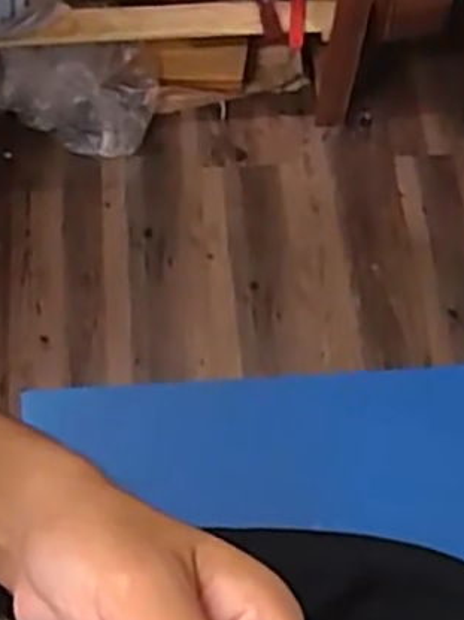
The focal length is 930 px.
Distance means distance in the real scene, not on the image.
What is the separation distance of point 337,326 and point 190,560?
1488 millimetres

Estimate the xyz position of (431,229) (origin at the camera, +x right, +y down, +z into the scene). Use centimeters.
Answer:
(37.6, -15.2, 180.2)

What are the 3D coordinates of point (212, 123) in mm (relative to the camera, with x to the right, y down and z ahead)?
(-40, -375, 1889)

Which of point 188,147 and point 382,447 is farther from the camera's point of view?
point 188,147

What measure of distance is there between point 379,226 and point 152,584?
5.283 feet

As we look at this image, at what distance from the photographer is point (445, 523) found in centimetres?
80.3

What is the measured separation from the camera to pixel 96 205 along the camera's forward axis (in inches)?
69.63

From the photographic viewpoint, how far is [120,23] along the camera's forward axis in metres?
1.63

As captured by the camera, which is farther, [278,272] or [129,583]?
[278,272]

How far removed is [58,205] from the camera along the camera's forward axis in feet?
5.76

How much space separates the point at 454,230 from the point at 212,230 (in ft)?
1.50

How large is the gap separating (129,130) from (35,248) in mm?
306

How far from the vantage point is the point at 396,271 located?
1.77 metres

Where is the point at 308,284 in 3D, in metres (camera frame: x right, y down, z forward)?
(0.140, -0.047, 1.748)

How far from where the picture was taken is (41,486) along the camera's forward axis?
294 mm

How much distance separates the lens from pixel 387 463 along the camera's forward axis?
2.671 feet

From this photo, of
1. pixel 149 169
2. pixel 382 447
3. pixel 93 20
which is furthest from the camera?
pixel 149 169

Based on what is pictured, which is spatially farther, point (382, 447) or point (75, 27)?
point (75, 27)

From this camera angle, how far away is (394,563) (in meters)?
0.71

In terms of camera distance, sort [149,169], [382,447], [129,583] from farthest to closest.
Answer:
1. [149,169]
2. [382,447]
3. [129,583]

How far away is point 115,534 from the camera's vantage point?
25.3 centimetres

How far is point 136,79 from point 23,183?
0.998ft

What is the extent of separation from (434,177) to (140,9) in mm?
647
